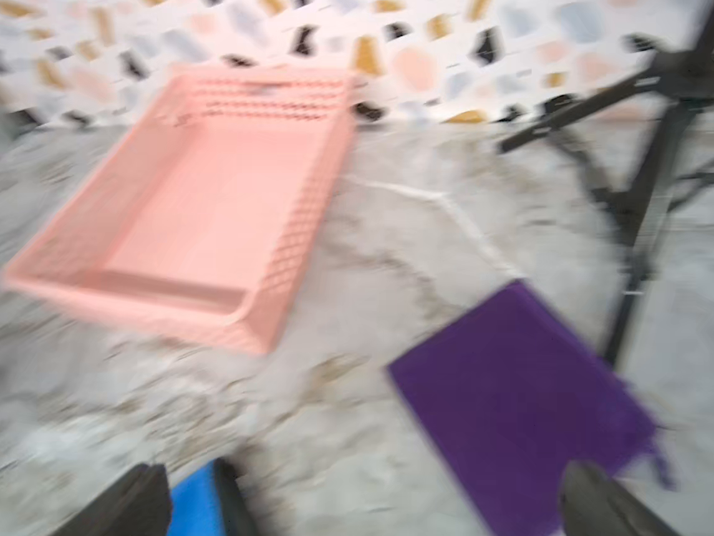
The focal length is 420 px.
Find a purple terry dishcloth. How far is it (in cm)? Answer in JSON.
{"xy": [520, 402], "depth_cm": 33.0}
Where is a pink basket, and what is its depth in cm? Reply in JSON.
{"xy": [174, 249], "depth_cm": 48.9}
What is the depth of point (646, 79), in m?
0.323
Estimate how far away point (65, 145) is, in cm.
66.9
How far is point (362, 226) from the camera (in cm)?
47.4
